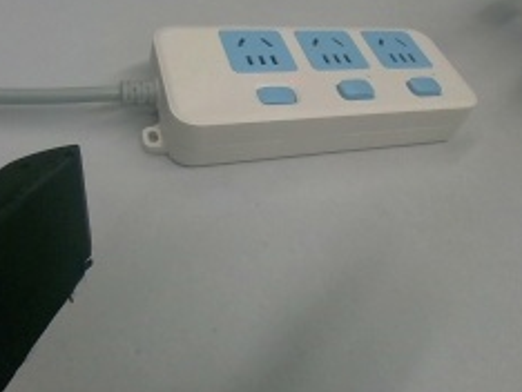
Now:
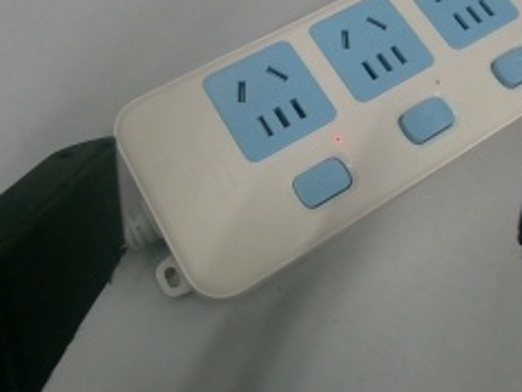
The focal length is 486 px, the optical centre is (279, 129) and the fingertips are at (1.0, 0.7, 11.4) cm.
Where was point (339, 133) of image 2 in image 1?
[296, 78]
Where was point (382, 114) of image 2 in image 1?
[327, 79]
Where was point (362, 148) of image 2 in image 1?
[308, 89]
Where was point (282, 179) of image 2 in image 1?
[251, 85]
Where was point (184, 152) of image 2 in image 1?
[193, 55]
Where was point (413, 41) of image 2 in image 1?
[359, 55]
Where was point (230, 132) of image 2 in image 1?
[227, 56]
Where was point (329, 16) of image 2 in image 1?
[308, 30]
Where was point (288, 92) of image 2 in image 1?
[270, 51]
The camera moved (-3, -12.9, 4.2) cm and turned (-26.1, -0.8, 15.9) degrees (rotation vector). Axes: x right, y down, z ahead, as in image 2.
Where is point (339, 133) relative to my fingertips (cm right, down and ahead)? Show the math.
Match in image 1: (296, 78)
Lens distortion: small
Without the rotation = (296, 78) rotated by (26.1, 0.8, -15.9) degrees = (255, -177)
Shift in y = -177 - 133 = -310 px
Pixels from centre = -177 - 129 = -306 px
Depth = (focal length * move down - pixels from centre * move ahead) / shift = (486 * (-12.9) - (-306) * 4.2) / (-310) = (-6269.4 - (-1285.2)) / (-310) = -4984.2 / (-310) = 16.1 cm
Right of the camera = (x - centre x) * depth / focal length = (339 - 279) * 16.1 / 486 = 2.0 cm
Down from the camera = (y - centre y) * depth / focal length = (133 - 129) * 16.1 / 486 = 0.1 cm
Offset = (right, down, depth) - fingertips = (2.0, 0.1, 16.1) - (1.0, 0.7, 11.4) = (1.0, -0.6, 4.7) cm
Between the fingers? no
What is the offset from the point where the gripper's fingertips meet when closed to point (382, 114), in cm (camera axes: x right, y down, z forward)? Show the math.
Match in image 1: (327, 79)
Lens distortion: small
Without the rotation = (327, 79) rotated by (26.1, 0.8, -15.9) degrees = (290, -187)
Shift in y = -187 - 114 = -301 px
Pixels from centre = -187 - 129 = -316 px
Depth = (focal length * move down - pixels from centre * move ahead) / shift = (486 * (-12.9) - (-316) * 4.2) / (-301) = (-6269.4 - (-1327.2)) / (-301) = -4942.2 / (-301) = 16.4 cm
Right of the camera = (x - centre x) * depth / focal length = (382 - 279) * 16.4 / 486 = 3.5 cm
Down from the camera = (y - centre y) * depth / focal length = (114 - 129) * 16.4 / 486 = -0.5 cm
Offset = (right, down, depth) - fingertips = (3.5, -0.5, 16.4) - (1.0, 0.7, 11.4) = (2.5, -1.2, 5.0) cm
Between the fingers? no
